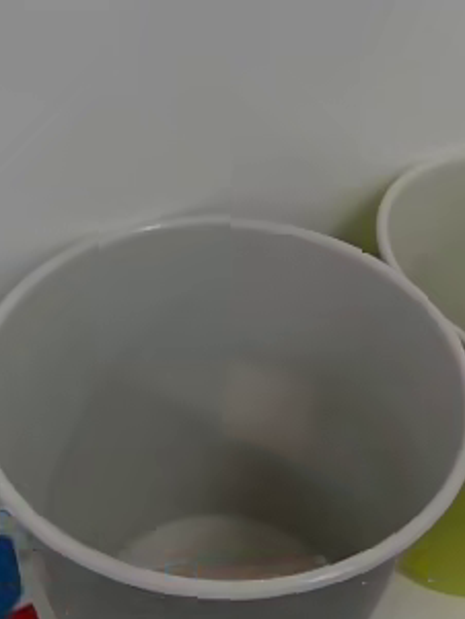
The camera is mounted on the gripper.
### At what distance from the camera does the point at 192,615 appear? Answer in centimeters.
The depth is 28.0 cm.

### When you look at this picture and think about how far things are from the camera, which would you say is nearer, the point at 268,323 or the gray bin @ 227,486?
The point at 268,323, I think.

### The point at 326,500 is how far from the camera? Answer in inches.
19.0 in or so.

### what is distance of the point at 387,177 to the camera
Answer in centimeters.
The point at 387,177 sits about 46.8 cm away.

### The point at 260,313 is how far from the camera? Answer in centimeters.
I'd say 43.5 cm.

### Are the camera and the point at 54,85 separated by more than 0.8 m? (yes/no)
No.

